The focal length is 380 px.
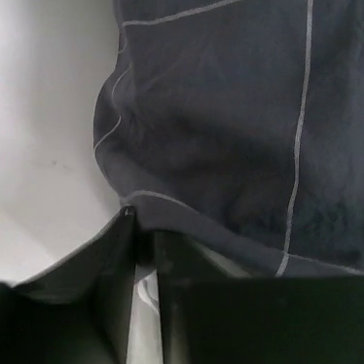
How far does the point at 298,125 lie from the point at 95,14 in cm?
16.7

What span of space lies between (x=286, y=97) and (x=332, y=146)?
0.88 inches

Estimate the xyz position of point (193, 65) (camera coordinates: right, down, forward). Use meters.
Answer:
(0.004, -0.043, 0.138)

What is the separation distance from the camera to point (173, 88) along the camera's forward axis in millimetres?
141

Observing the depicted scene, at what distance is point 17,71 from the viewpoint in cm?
21.6

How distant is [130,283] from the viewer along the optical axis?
0.11 metres

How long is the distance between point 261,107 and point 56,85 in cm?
14.4

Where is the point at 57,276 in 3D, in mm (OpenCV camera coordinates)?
(-26, 20, 78)

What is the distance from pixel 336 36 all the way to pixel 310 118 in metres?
0.03

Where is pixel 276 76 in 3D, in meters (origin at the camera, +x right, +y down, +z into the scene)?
(0.033, -0.037, 0.131)

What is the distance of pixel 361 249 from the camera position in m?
0.13

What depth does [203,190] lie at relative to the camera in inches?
5.59

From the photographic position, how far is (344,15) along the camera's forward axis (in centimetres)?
12.7

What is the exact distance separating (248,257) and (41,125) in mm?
157

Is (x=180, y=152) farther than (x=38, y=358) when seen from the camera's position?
Yes

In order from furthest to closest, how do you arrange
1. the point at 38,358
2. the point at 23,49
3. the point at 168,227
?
the point at 23,49 > the point at 168,227 > the point at 38,358

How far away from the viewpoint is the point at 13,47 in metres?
0.21

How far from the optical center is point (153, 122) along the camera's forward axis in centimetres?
14.7

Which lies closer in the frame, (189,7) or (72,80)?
(189,7)

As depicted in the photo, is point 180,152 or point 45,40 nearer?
point 180,152

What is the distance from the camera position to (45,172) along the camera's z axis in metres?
0.22

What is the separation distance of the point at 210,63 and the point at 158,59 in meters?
0.02

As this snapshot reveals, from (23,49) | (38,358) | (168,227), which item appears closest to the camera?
(38,358)
